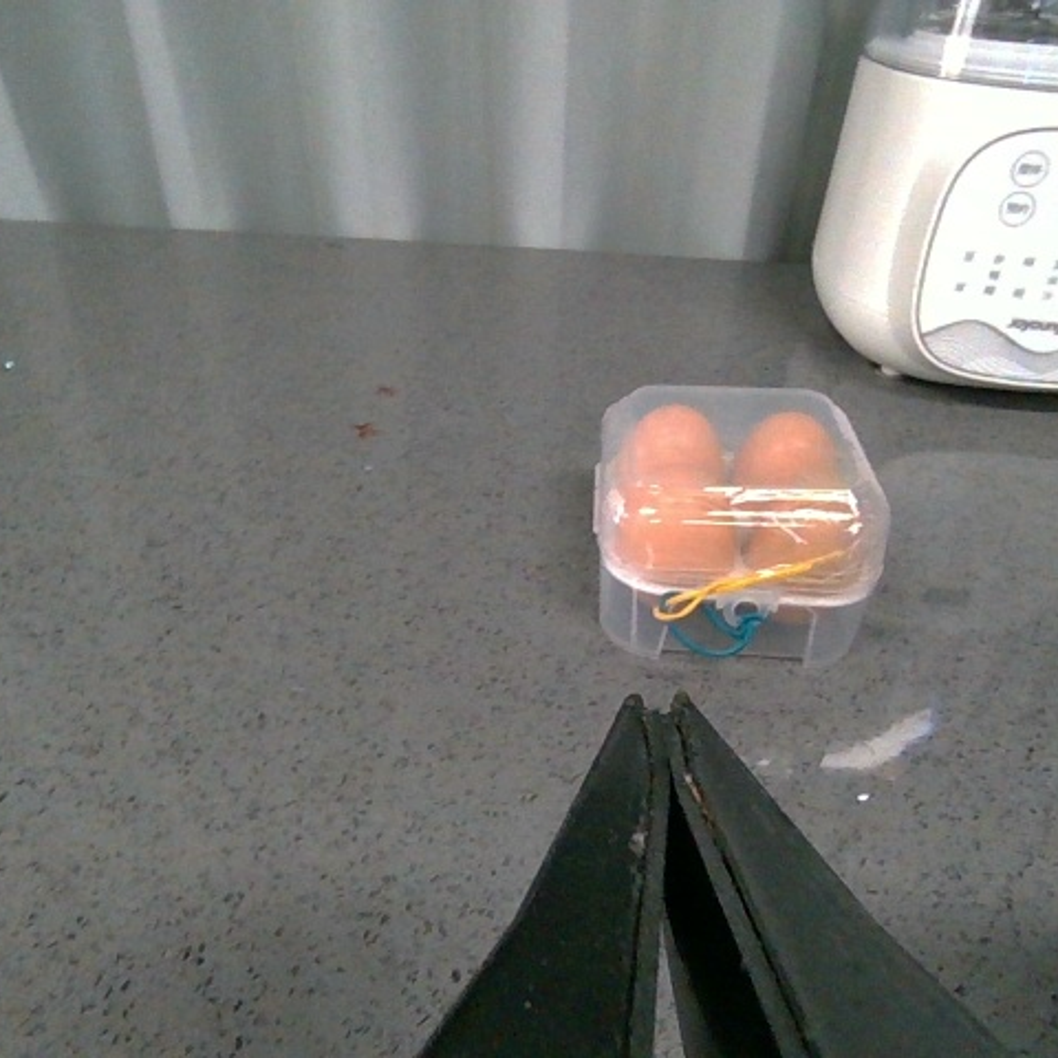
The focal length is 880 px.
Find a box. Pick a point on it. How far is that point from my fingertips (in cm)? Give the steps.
Where the fingertips would meet: pixel (642, 727), depth ≈ 10.2 cm
Box: pixel (739, 497), depth ≈ 29.3 cm
Ahead = object depth - fingertip depth = 29.3 - 10.2 = 19.1 cm
Right of the fingertips ≈ 4.9 cm
Down from the fingertips ≈ -3.6 cm
Total distance = sqrt(ahead^2 + right^2 + down^2) = sqrt(19.1^2 + 4.9^2 + (-3.6)^2) = 20.0 cm
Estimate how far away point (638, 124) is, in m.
0.67
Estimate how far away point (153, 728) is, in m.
0.27
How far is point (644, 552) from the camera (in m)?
0.30
